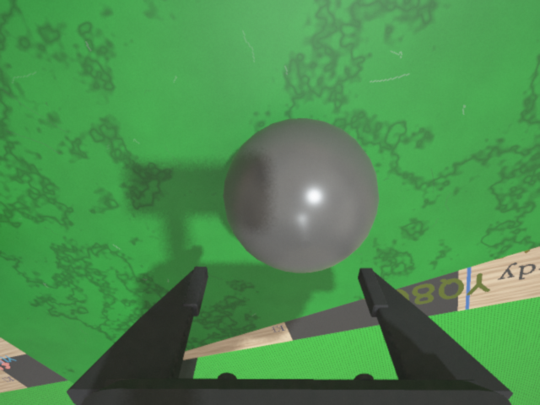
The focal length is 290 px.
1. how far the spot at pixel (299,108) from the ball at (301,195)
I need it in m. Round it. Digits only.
0.06
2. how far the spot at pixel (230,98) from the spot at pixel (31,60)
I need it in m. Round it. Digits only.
0.09
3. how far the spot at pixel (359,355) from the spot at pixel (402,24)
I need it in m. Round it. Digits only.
1.70
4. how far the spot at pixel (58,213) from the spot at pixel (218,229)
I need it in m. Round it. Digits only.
0.09
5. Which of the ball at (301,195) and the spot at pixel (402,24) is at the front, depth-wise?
ball at (301,195)
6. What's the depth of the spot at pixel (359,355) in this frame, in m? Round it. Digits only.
1.52
